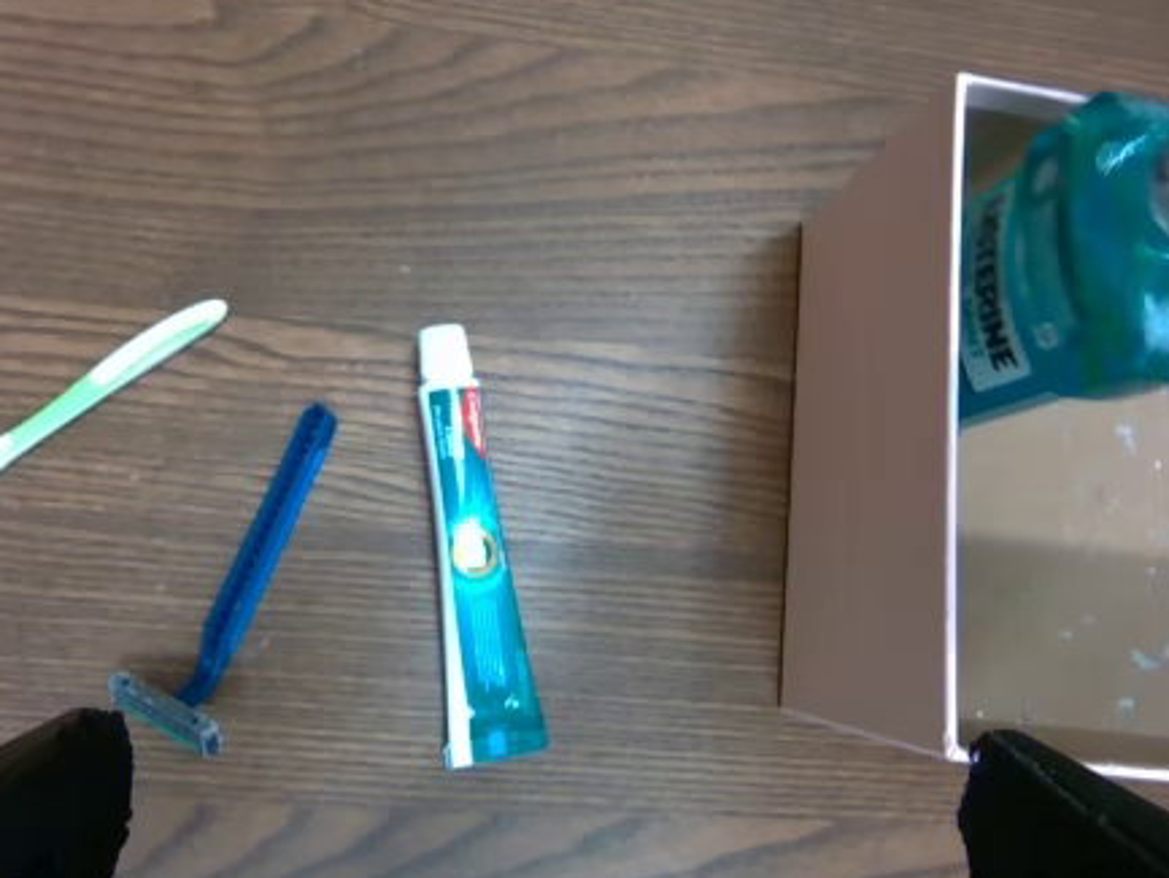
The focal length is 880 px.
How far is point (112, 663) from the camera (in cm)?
28.0
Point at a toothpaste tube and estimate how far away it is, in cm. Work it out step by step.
Position in the image: (495, 722)
Edges: (466, 339), (497, 757)
Span in pixels = sqrt((497 - 466)^2 + (757 - 339)^2) = 419 px
True span ≈ 13.8 cm
Depth = focal length * true span / span in pixels = 880 * 13.8 / 419 = 29.0 cm
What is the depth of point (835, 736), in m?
0.309
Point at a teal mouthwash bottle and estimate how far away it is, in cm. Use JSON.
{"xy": [1148, 201], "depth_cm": 19.5}
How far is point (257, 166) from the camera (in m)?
0.316
